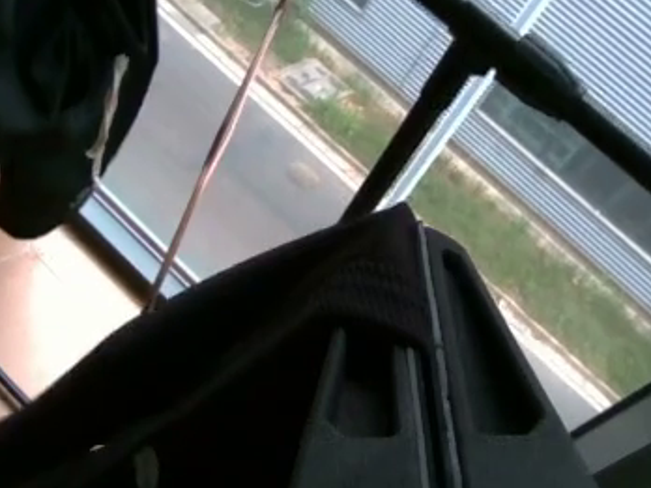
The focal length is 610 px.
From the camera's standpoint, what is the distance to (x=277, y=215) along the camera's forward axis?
1.125 metres

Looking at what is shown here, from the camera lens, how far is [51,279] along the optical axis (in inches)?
54.99

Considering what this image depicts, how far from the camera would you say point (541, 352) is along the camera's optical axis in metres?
0.952

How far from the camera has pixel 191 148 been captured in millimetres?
1162

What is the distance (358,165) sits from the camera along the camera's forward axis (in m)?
0.970

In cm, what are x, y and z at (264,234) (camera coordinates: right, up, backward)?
(-11.3, 1.7, -117.2)

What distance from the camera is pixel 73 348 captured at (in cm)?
131.1

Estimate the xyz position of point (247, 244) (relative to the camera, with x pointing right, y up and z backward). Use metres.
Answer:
(-0.151, -0.001, -1.219)

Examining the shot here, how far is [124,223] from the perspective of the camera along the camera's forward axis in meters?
1.387

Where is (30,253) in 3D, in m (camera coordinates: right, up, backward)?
(-0.669, -0.023, -1.419)

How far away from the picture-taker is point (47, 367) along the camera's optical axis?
126.4 cm

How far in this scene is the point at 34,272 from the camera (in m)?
1.391
